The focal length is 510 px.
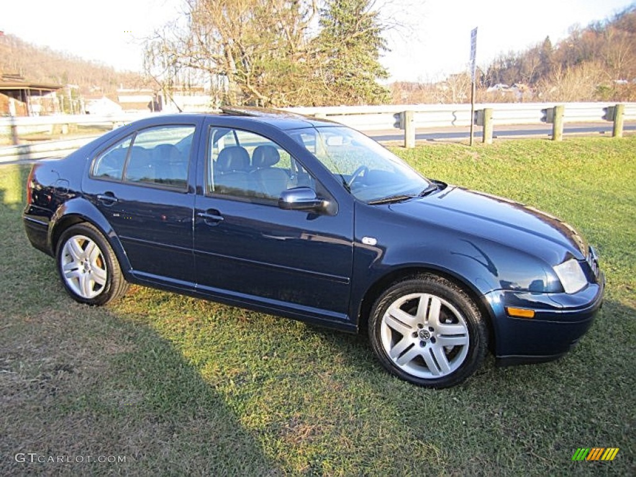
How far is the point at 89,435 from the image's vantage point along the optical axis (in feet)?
8.58

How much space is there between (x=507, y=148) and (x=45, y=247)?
31.1 feet

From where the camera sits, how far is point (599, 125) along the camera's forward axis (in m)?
18.6

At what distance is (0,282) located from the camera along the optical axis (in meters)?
4.66

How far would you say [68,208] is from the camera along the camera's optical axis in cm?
415

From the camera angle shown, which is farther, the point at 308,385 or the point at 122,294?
the point at 122,294

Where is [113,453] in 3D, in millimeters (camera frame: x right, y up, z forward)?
(-991, -1045, 2492)

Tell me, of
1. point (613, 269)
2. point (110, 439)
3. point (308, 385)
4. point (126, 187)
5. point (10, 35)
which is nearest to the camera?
point (110, 439)

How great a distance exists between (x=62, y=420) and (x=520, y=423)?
2441 mm

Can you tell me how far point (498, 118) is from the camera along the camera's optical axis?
12125mm

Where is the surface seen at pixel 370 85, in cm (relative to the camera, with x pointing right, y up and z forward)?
(242, 706, 2367)

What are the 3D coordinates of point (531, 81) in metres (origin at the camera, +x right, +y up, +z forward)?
(22.59, 16.60, 54.34)

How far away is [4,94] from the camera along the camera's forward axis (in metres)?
42.1

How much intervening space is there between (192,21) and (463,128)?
1032cm

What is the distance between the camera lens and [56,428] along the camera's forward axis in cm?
266

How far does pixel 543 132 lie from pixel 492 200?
37.9 ft

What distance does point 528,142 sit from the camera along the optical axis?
38.1 ft

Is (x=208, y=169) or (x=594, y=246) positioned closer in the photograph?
(x=208, y=169)

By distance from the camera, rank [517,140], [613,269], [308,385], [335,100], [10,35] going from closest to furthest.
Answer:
1. [308,385]
2. [613,269]
3. [517,140]
4. [335,100]
5. [10,35]

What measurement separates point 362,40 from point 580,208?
16153 mm

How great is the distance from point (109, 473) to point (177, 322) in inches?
63.4

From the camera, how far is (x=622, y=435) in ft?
8.65

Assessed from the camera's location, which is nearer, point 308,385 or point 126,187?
point 308,385
